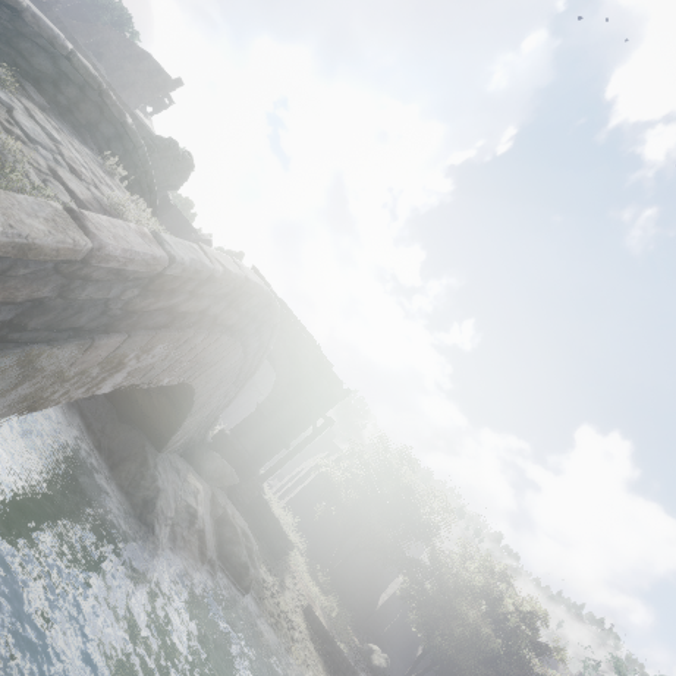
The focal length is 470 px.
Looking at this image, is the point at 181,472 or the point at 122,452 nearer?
the point at 122,452

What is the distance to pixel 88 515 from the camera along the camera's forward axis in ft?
30.2

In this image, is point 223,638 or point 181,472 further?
point 223,638

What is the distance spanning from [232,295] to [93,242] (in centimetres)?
235

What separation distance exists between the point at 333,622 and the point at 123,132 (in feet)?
70.4

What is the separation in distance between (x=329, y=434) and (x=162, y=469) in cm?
6499

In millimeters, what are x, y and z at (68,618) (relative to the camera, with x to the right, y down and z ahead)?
(-4391, 4523, 8400)

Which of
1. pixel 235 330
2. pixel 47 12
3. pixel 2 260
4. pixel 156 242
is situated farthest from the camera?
pixel 47 12

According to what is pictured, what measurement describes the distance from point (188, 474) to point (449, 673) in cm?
1893

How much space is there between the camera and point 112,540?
9.34 m

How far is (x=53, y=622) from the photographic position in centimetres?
795

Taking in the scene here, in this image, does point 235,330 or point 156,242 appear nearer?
point 156,242

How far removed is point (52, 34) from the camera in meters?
5.29

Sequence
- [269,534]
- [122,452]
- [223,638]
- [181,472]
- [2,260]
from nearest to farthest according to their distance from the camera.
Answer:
[2,260], [122,452], [181,472], [223,638], [269,534]

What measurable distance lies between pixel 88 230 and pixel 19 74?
4.42 m

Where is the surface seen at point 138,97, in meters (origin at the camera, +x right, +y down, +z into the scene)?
(-29.18, -35.51, 67.85)

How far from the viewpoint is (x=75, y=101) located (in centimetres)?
628

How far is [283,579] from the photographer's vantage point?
62.7 feet

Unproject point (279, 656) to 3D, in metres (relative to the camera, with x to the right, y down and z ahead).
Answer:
(-1.74, 9.59, 15.33)

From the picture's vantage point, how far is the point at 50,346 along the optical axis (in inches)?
128

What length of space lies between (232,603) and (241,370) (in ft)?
28.6

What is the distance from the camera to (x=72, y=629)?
27.3 feet

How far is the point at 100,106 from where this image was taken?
6594mm
